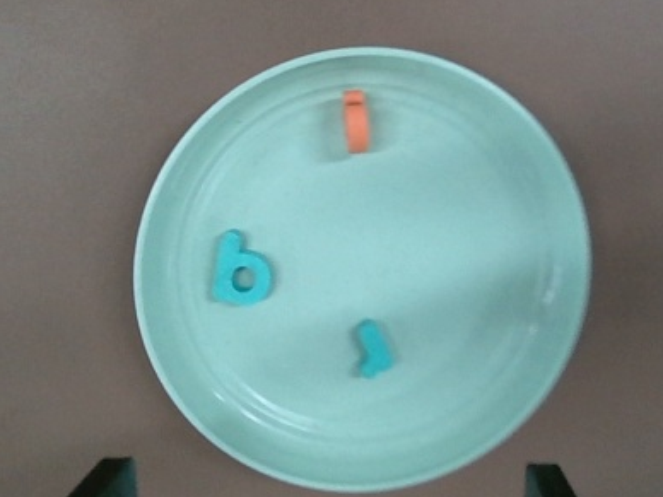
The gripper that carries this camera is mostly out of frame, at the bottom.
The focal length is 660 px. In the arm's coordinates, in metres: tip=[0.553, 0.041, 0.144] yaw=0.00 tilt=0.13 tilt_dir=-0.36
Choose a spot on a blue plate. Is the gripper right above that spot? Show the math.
Blue plate: pixel (359, 318)
Going straight down, the gripper lands at: (314, 315)
Gap right in the image ≈ 0.021 m
Gap up in the image ≈ -0.003 m
Image right, in the arm's axes = (cos(yaw), sin(yaw)) = (cos(0.00), sin(0.00)) = (1.000, 0.000)
Image up, in the arm's axes = (-sin(yaw), cos(yaw)) = (0.000, 1.000)
Move = gap right * image right + gap up * image up = 0.021 * (1.000, 0.000) + (-0.003) * (0.000, 1.000) = (0.021, -0.003) m
Target = tip + move = (0.553, 0.041) + (0.021, -0.003) = (0.574, 0.038) m
Distance to move = sqrt(0.021^2 + (-0.003)^2) = 0.021 m
Lined up (within 0.02 m)? 0.021 >= 0.02, so no
